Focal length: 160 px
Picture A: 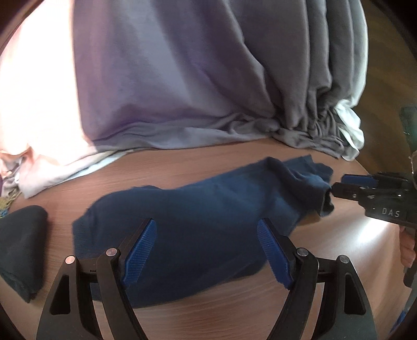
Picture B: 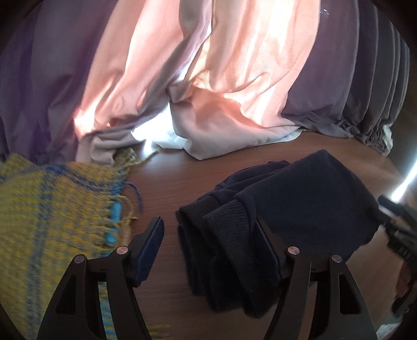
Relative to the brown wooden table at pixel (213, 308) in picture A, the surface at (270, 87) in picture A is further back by 0.186 m.
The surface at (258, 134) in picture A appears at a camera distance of 0.393 m.
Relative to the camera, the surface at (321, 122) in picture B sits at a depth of 0.459 m.
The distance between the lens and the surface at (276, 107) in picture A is 0.368 m.
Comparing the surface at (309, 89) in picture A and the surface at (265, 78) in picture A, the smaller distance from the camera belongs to the surface at (309, 89) in picture A.
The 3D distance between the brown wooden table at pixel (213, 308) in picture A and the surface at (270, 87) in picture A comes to 0.424 m.
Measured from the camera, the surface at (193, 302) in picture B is 0.158 m away.
